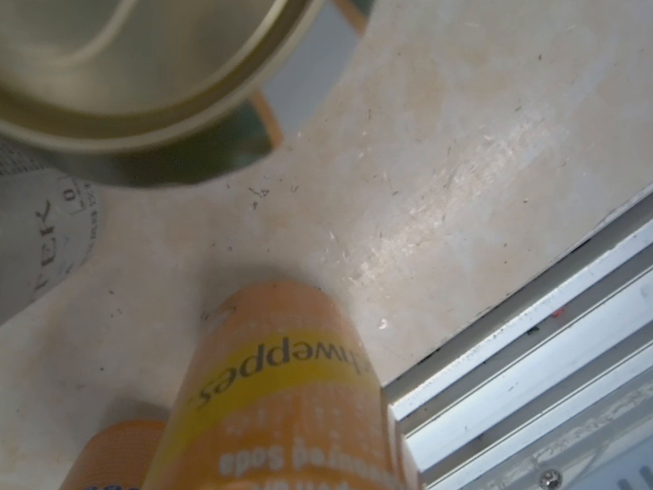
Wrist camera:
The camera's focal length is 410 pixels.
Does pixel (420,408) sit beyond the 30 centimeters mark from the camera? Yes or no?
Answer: No
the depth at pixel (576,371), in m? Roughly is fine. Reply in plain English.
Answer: The camera is separated from pixel (576,371) by 0.20 meters.
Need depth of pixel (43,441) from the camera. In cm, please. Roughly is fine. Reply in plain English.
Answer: The distance from the camera to pixel (43,441) is 17 centimeters.
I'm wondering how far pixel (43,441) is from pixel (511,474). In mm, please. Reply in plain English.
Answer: The segment joining pixel (511,474) and pixel (43,441) has a length of 220 millimeters.
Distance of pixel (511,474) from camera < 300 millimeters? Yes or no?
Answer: Yes
